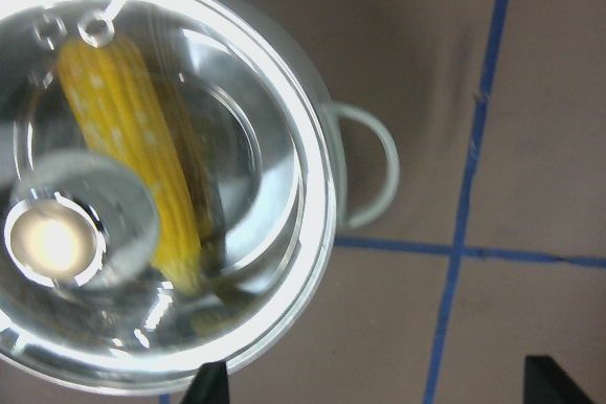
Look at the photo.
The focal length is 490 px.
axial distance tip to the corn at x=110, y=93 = 0.142 meters
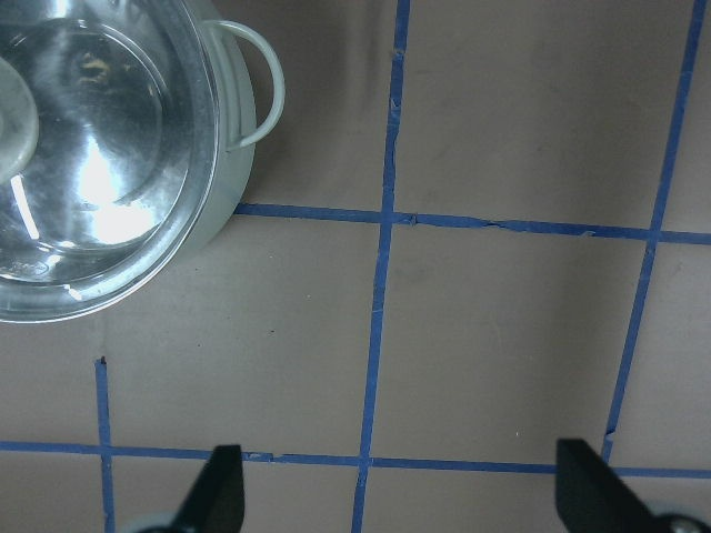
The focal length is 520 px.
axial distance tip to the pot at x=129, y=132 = 0.225 meters
